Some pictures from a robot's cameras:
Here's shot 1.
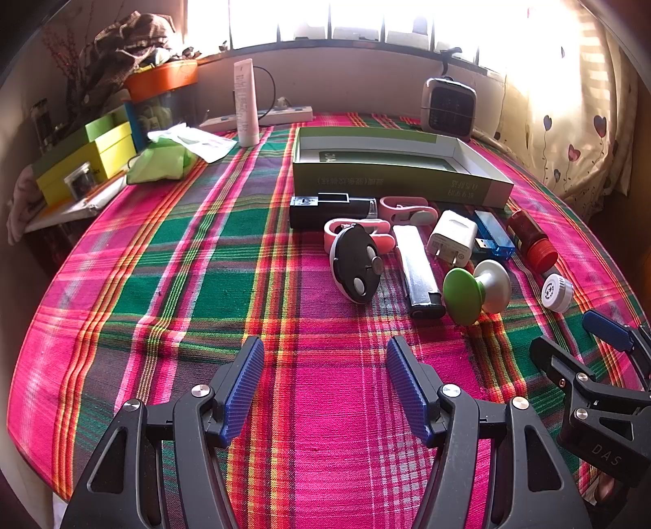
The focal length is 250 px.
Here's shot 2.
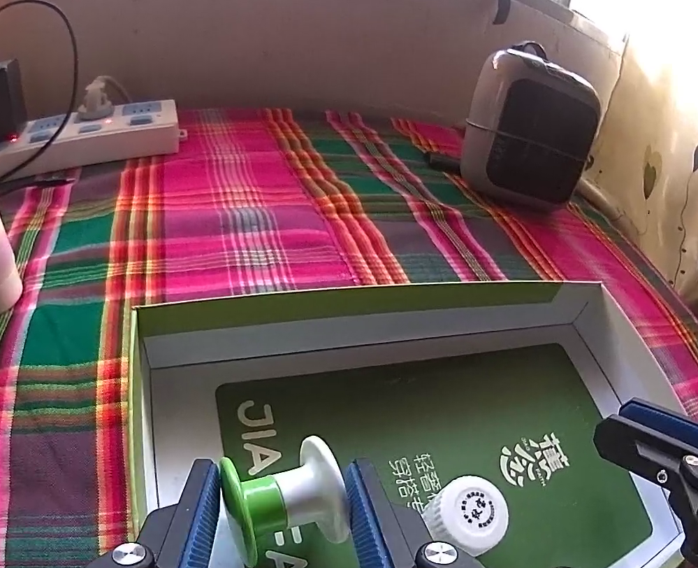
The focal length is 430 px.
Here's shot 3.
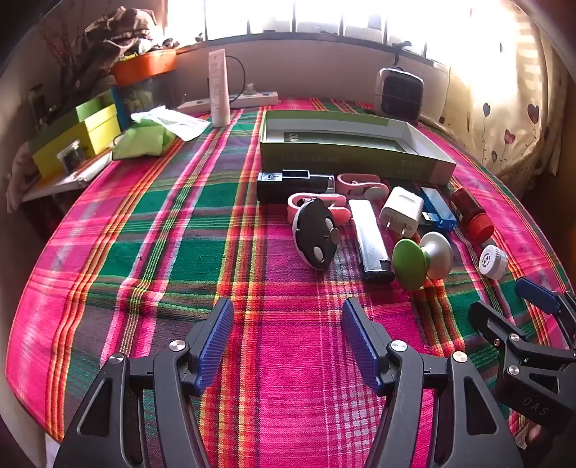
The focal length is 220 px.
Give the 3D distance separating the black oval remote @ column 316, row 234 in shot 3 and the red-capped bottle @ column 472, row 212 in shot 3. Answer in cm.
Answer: 16.4 centimetres.
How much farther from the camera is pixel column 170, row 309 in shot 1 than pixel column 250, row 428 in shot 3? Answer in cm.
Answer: 6.2 centimetres.
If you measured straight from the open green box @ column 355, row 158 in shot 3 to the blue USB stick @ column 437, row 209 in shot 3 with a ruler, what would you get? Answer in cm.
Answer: 9.8 centimetres.
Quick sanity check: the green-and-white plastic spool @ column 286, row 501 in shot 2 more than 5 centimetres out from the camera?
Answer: Yes.
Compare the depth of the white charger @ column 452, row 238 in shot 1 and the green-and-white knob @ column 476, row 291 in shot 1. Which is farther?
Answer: The white charger.
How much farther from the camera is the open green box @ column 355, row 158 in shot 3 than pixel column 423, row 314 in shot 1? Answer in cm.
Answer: 7.6 centimetres.
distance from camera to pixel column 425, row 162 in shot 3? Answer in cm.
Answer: 20.7 centimetres.
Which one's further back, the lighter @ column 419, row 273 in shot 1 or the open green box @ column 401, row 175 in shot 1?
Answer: The open green box.
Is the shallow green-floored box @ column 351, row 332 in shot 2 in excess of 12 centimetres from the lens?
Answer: Yes.
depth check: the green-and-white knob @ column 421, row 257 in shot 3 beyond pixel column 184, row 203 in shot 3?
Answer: No.
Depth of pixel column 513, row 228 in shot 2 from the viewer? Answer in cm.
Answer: 32.6 centimetres.
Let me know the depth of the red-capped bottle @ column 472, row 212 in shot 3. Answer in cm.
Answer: 15.8 centimetres.
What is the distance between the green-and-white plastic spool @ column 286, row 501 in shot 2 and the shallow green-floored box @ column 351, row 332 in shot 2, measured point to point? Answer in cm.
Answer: 8.7 centimetres.
